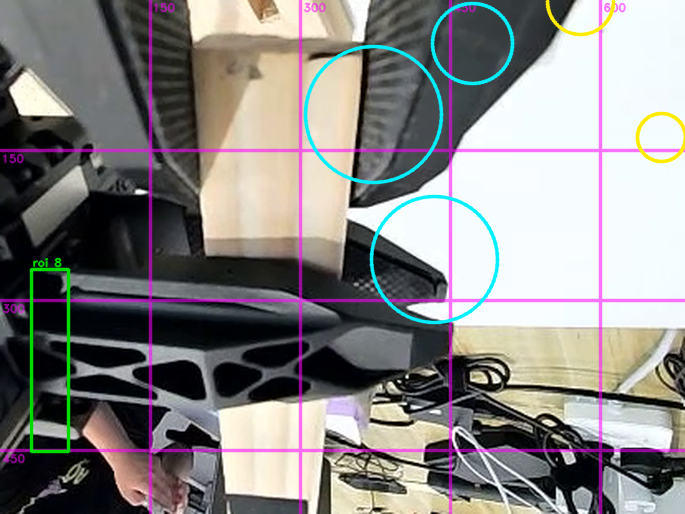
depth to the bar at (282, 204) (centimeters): 10
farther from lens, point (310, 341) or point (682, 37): point (682, 37)
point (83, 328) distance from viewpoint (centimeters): 10
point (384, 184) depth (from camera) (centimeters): 9
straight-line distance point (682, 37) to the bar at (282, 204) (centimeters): 24
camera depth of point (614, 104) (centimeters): 28
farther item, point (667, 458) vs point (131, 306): point (667, 458)
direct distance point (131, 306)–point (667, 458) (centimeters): 66
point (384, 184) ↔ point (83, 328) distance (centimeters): 7
